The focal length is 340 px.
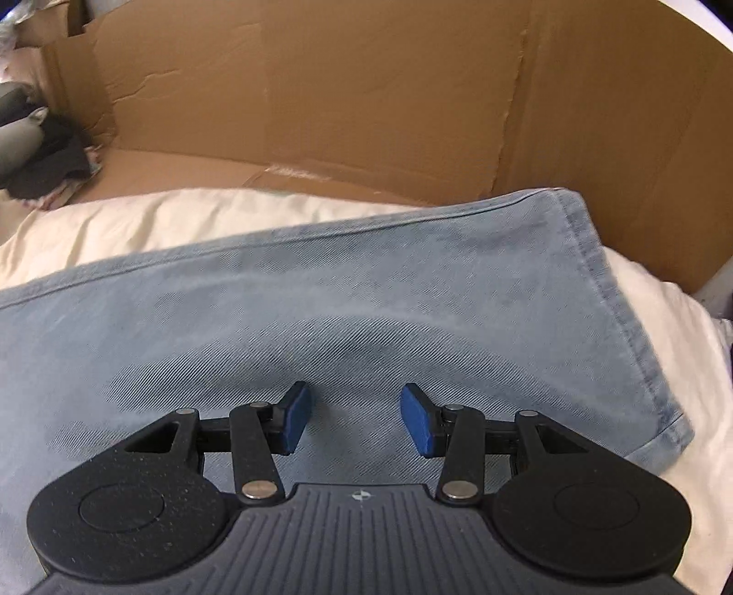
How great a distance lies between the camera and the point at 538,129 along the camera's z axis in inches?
6.91

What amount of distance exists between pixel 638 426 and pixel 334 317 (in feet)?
0.580

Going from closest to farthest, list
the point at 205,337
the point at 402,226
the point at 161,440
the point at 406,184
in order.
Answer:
the point at 161,440
the point at 205,337
the point at 402,226
the point at 406,184

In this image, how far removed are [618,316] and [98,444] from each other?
296 mm

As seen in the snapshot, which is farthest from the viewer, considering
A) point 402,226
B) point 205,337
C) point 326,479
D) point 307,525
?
point 402,226

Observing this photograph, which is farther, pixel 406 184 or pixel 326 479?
pixel 406 184

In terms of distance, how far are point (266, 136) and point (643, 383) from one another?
354mm

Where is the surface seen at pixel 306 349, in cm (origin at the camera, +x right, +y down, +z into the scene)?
(-2.7, 2.1, 16.0)

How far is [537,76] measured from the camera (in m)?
0.148

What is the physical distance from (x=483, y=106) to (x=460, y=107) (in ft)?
0.053

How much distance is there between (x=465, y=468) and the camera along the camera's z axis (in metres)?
0.062

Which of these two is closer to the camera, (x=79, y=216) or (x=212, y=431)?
(x=212, y=431)

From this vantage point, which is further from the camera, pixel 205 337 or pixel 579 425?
pixel 205 337

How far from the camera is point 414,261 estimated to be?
0.639ft

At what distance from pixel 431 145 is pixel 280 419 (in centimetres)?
21.7

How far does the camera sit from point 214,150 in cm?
31.9

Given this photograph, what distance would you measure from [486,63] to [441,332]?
17.0cm

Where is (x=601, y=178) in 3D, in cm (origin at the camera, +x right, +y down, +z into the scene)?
(16.0, -8.5, 17.4)

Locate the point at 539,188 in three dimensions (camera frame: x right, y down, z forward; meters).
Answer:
(0.118, -0.077, 0.195)

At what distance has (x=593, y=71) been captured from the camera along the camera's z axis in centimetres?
12.5

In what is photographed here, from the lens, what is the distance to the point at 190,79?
0.259 meters

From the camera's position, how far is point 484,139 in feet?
0.668

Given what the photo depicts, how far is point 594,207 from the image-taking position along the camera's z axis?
7.57 inches
